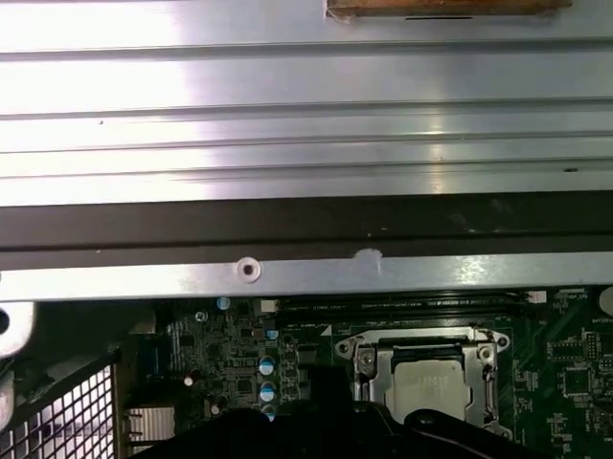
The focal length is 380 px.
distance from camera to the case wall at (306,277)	7.3 centimeters
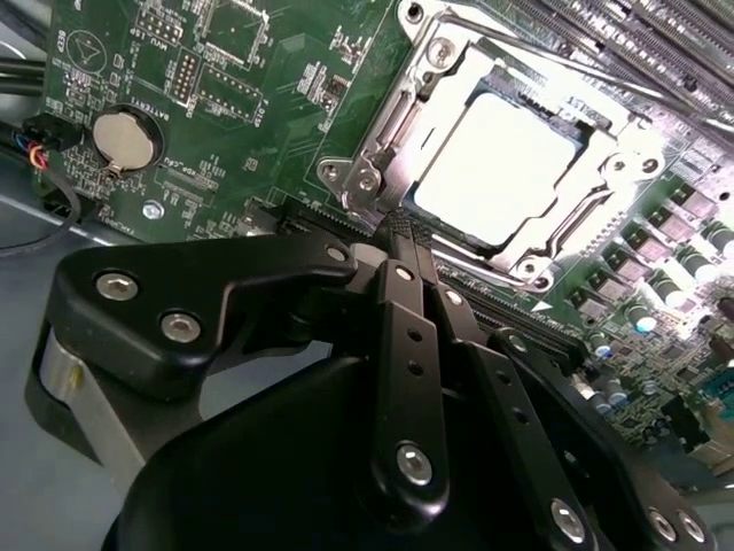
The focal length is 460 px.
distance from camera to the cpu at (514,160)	14.7 centimeters
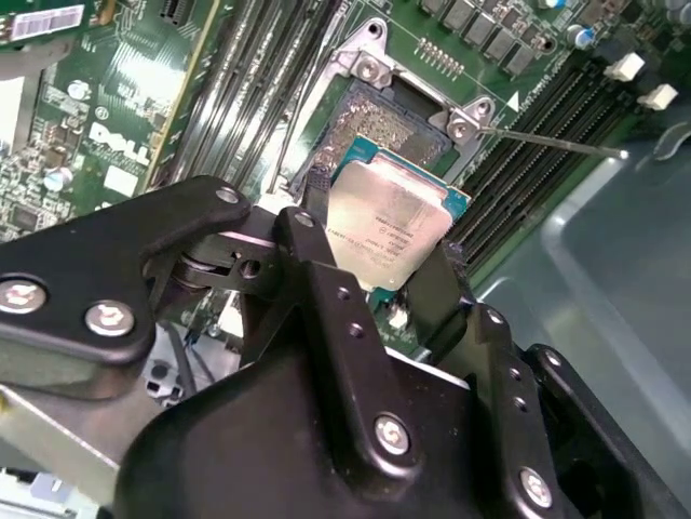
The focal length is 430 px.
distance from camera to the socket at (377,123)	18.2 centimeters
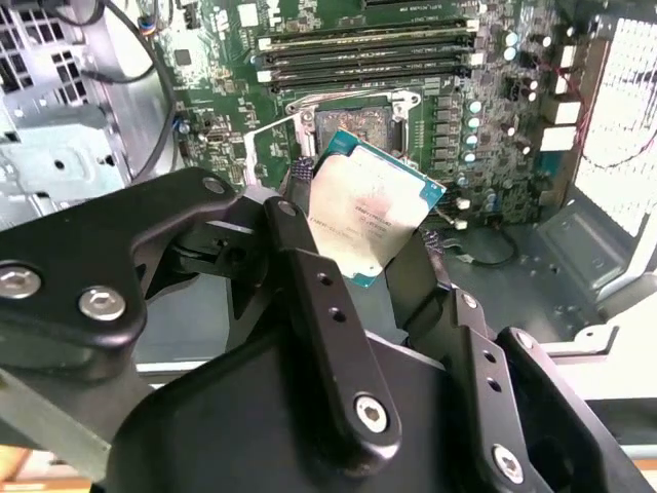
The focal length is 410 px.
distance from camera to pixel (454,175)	34.2 centimeters
